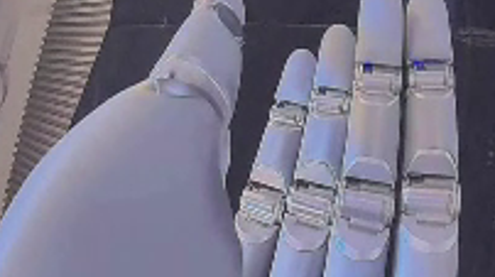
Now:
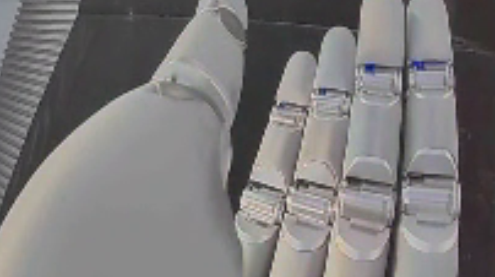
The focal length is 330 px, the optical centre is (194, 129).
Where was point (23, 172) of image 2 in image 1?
hidden
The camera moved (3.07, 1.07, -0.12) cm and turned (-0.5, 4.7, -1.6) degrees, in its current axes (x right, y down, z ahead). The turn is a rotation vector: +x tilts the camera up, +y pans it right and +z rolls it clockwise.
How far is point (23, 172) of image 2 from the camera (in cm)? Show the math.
Match in image 1: hidden, so can't triangulate
Depth by eye ≈ 111.4 cm
